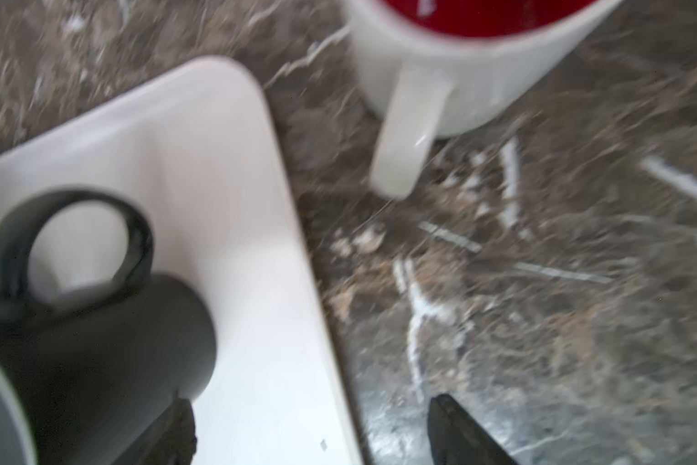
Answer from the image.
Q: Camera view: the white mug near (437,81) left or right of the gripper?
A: Right
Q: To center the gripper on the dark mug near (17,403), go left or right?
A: Left
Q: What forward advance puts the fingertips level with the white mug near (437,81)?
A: 1.3 inches
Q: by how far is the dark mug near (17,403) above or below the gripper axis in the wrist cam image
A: Up: 0.4 inches
